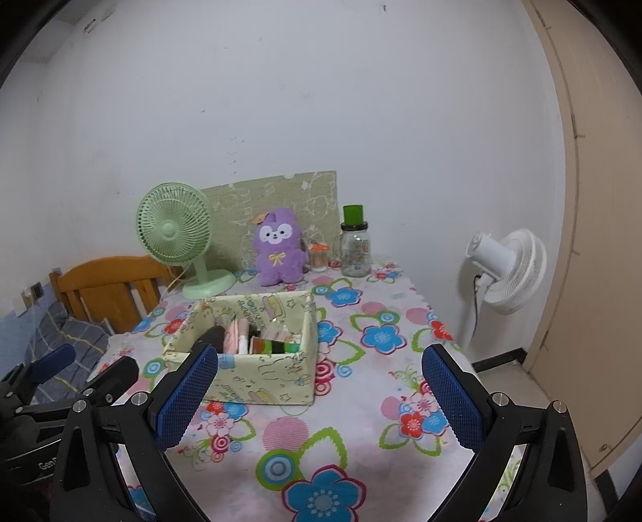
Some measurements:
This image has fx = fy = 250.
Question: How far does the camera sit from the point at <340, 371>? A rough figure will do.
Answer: 0.36 m

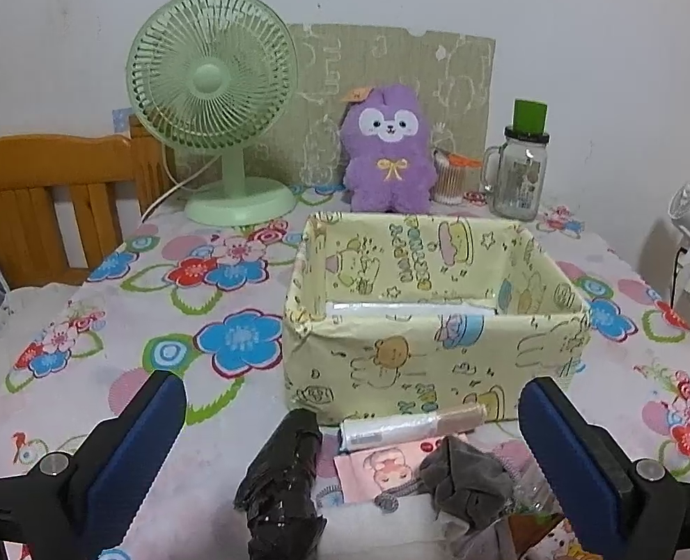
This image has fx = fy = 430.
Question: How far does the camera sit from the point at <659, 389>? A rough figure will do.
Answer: 0.30 m

